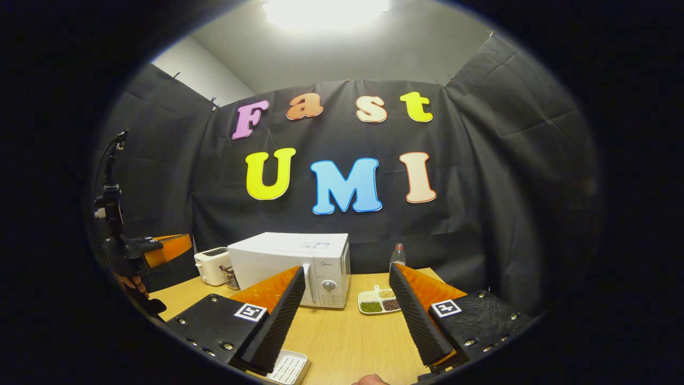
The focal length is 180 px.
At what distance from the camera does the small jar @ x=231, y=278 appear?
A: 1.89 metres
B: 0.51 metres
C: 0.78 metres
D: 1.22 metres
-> B: 0.51 metres
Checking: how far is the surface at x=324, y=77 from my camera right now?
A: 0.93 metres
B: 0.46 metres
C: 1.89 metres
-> C: 1.89 metres
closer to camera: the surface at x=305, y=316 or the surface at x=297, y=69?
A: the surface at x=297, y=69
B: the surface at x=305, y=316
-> B: the surface at x=305, y=316
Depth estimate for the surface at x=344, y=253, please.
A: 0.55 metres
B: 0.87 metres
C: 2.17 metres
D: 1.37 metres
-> A: 0.55 metres
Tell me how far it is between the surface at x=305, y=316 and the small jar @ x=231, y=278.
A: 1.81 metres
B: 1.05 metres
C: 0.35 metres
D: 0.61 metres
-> C: 0.35 metres
